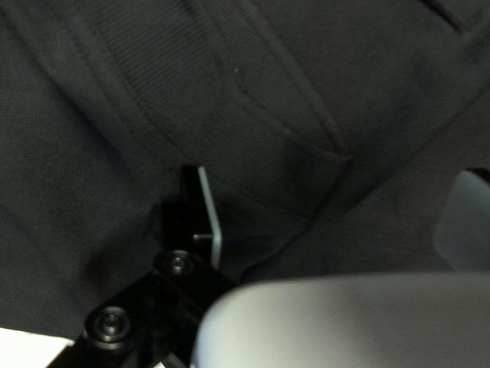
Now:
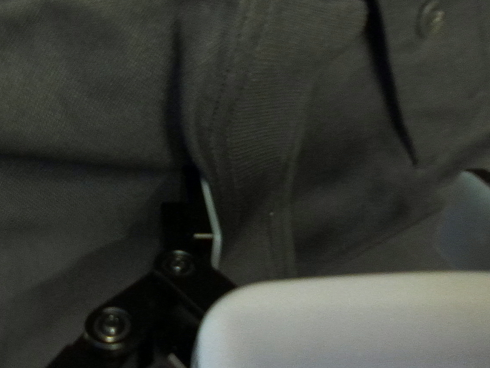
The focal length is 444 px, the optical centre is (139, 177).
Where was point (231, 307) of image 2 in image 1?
on the gripper
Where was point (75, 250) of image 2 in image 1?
[123, 220]
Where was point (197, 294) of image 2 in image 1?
on the gripper
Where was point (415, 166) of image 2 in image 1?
[458, 32]
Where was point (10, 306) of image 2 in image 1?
[86, 282]
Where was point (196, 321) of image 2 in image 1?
on the gripper
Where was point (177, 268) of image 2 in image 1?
on the gripper
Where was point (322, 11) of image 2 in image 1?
out of view
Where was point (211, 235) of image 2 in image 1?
on the gripper
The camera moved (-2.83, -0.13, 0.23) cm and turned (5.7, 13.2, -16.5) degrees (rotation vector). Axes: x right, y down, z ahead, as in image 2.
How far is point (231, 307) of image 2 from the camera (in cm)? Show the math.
Match in image 1: it moves with the camera, so can't triangulate
Depth by eye ≈ 7.6 cm
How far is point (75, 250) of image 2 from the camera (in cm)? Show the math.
Match in image 1: (123, 220)
Lens distortion: small
With the camera's turn undone = (123, 220) rotated by (-5.7, -13.2, 16.5) degrees = (-1, 245)
Parallax in x = -1 - 75 = -76 px
Pixels from centre = -1 - 139 = -140 px
Depth = (focal length * move right - pixels from centre * move ahead) / parallax = (444 * (-2.83) - (-140) * 0.23) / (-76) = (-1256.52 - (-32.2)) / (-76) = -1224.32 / (-76) = 16.1 cm
